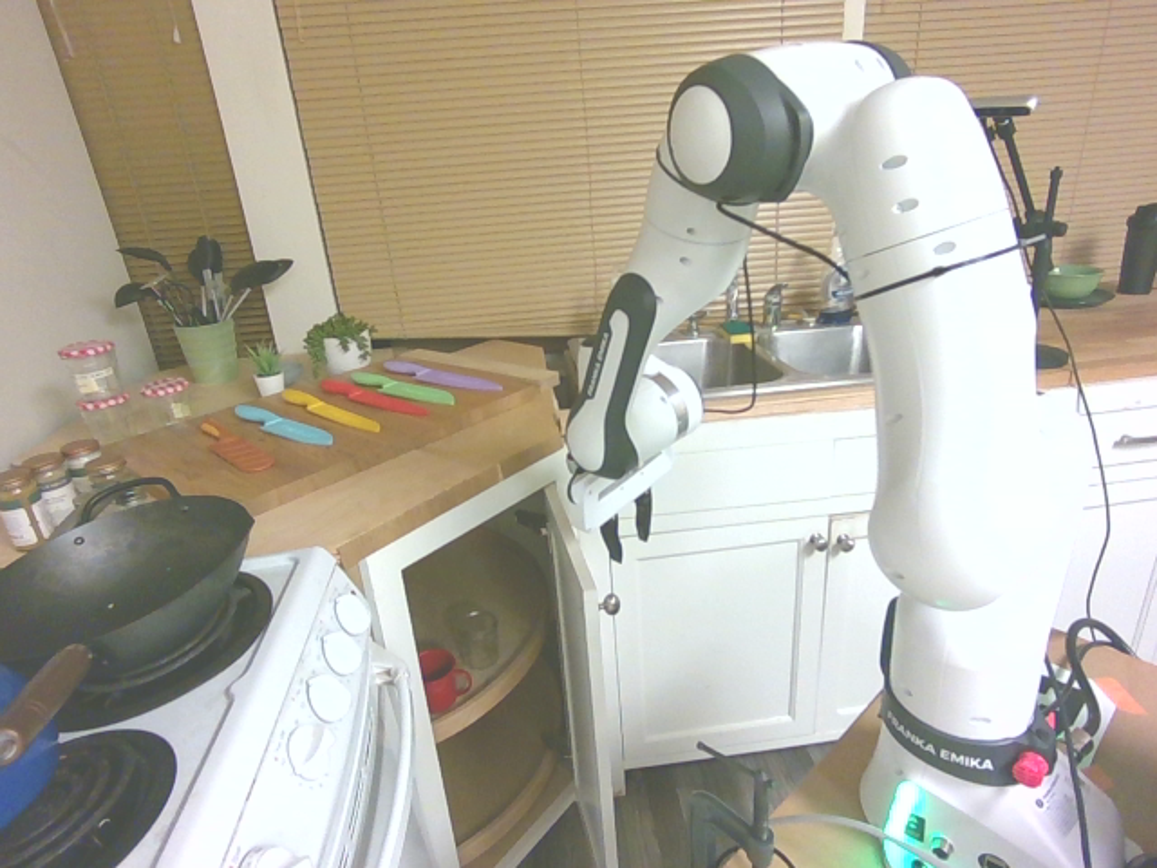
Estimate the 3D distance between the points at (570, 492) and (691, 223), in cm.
41.1
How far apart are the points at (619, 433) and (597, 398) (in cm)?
4.5
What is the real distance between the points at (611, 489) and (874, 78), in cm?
59.3
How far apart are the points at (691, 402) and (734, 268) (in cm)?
19.7
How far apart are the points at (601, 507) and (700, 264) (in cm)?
40.3
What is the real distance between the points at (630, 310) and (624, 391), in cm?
9.0
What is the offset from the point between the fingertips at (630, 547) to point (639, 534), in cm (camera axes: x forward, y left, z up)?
1.3, -1.5, 1.7
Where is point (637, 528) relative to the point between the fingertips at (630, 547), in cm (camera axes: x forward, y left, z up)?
1.0, -1.2, 2.6
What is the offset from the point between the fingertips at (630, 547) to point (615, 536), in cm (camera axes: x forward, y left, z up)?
-5.4, 2.5, 2.4
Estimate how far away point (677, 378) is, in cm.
86.5
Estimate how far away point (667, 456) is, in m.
1.06
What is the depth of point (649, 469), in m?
1.04
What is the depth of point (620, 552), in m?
1.05
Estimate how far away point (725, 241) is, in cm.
68.4
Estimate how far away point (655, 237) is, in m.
0.70
